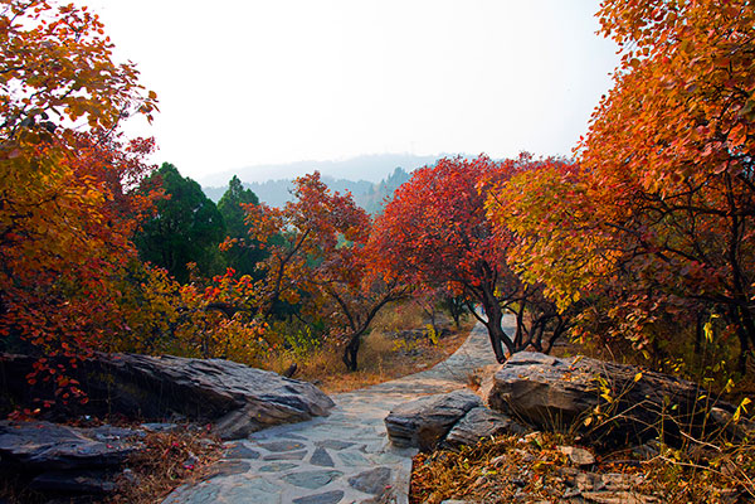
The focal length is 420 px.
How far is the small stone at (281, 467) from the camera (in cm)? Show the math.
Edge pixels: (260, 467), (296, 467)
Real span ≈ 33.8 cm
Span in pixels = 296 − 260 = 36 px
Depth = focal length × real span ÷ span in pixels = 420 × 33.8 ÷ 36 = 394.3 cm
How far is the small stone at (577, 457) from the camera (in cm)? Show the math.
Edge pixels: (558, 449), (595, 458)
Real span ≈ 30.5 cm
Span in pixels = √((595 − 558)² + (458 − 449)²) = 38 px
Depth = focal length × real span ÷ span in pixels = 420 × 30.5 ÷ 38 = 337.1 cm
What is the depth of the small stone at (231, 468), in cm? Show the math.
Edge pixels: (211, 470), (250, 465)
Real span ≈ 36.1 cm
Span in pixels = √((250 − 211)² + (470 − 465)²) = 39 px
Depth = focal length × real span ÷ span in pixels = 420 × 36.1 ÷ 39 = 388.8 cm
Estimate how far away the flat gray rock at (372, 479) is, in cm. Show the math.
Edge pixels: (348, 483), (390, 469)
Real span ≈ 38.5 cm
Span in pixels = √((390 − 348)² + (483 − 469)²) = 44 px
Depth = focal length × real span ÷ span in pixels = 420 × 38.5 ÷ 44 = 367.5 cm
